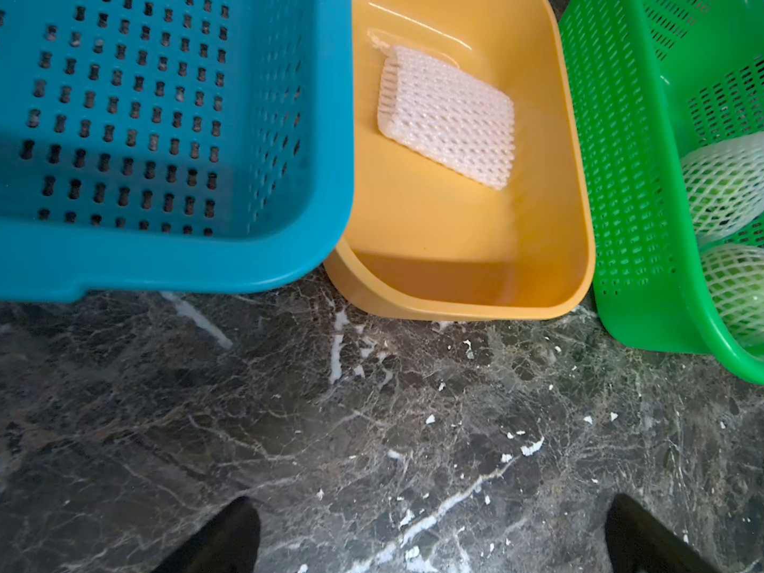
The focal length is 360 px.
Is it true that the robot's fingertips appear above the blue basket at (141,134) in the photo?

No.

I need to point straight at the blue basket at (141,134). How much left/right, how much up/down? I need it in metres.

0.145 m left and 0.081 m up in the end effector's frame.

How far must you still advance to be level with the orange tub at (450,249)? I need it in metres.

Approximately 0.177 m.

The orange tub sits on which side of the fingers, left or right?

For the orange tub, it's right.

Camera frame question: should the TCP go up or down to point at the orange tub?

In the picture, up.

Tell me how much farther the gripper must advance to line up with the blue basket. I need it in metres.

Around 0.136 m to go.

